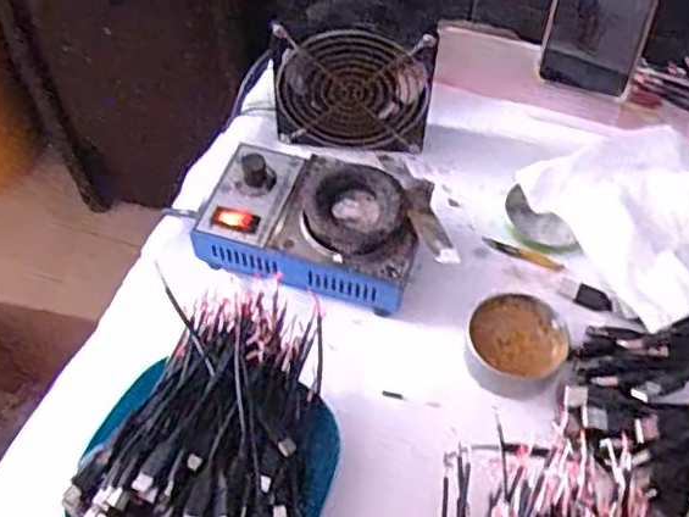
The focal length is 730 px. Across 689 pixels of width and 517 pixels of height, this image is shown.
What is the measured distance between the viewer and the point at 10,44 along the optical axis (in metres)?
1.021

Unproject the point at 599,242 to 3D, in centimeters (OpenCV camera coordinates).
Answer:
(18.3, -1.2, 52.4)

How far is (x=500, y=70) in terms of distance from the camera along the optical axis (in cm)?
63.7

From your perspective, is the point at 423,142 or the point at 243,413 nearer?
the point at 243,413

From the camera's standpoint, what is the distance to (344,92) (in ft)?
1.822

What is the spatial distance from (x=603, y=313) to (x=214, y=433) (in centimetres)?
28.5

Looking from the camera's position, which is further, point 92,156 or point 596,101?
point 92,156

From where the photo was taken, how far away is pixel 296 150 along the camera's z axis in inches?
23.53

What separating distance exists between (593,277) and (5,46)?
0.883 meters

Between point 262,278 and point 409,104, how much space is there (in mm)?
190

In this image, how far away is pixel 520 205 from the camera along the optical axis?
1.810 feet

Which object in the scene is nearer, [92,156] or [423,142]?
[423,142]

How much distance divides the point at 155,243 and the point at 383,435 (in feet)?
0.725

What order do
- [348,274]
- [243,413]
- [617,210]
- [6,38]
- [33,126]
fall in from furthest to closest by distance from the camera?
[33,126] > [6,38] > [617,210] > [348,274] > [243,413]

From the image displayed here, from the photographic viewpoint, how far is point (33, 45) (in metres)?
1.045

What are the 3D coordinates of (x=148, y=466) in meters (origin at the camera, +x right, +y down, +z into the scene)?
(-0.097, 0.102, 0.356)

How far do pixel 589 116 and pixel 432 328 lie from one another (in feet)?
0.786

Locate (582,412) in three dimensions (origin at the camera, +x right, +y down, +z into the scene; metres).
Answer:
(0.141, 0.092, 0.434)

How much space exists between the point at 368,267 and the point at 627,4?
306 millimetres

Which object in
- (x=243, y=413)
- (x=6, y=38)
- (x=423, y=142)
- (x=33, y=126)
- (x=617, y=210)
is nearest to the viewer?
(x=243, y=413)

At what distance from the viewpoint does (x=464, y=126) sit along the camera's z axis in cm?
61.4

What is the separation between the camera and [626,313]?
488 millimetres

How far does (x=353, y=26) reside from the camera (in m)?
0.518
